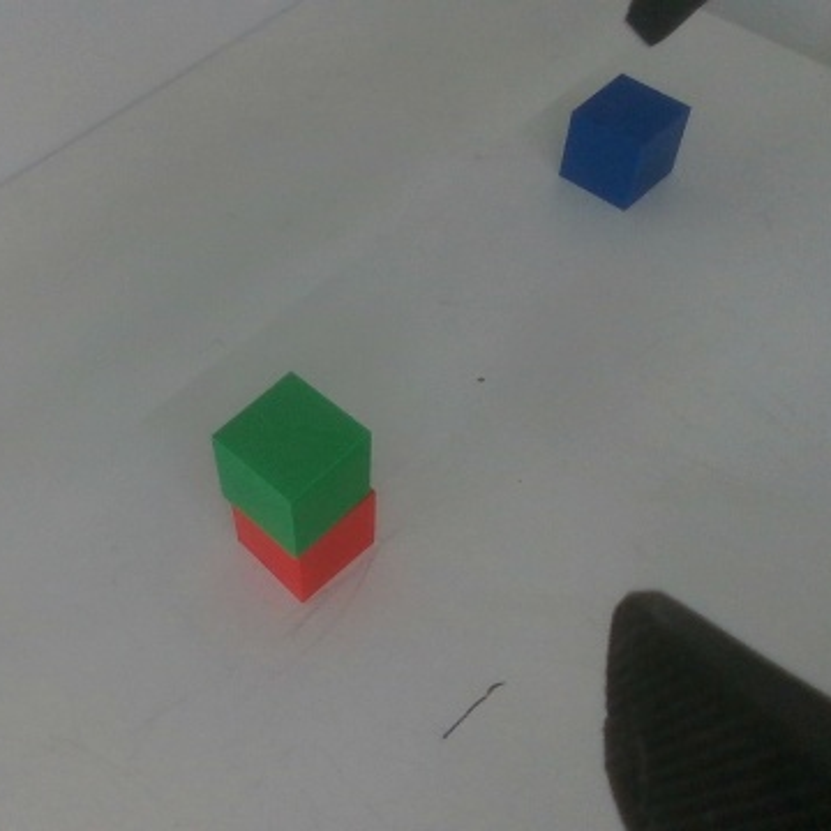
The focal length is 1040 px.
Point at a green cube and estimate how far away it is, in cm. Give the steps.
Position in the image: (292, 448)
Opposite edges: (243, 411), (345, 512)
Span in pixels = √((345 - 243)² + (512 - 411)²) = 144 px
Real span ≈ 6.7 cm
Depth = focal length × real span / span in pixels = 1040 × 6.7 / 144 = 48.4 cm
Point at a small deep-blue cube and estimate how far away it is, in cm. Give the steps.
Position in the image: (624, 135)
Opposite edges: (571, 115), (672, 166)
Span in pixels = √((672 - 571)² + (166 - 115)²) = 113 px
Real span ≈ 7.3 cm
Depth = focal length × real span / span in pixels = 1040 × 7.3 / 113 = 67.2 cm
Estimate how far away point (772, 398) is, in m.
0.57
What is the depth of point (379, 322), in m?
0.64
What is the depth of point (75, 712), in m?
0.50
